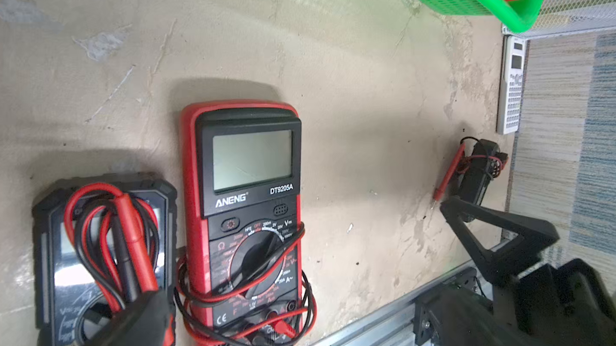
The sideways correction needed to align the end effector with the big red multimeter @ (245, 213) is 40 millimetres left.
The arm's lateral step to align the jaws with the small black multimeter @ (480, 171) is 255 millimetres right.
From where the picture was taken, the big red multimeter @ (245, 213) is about 195 millimetres away.
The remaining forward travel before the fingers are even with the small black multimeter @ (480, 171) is 291 millimetres.
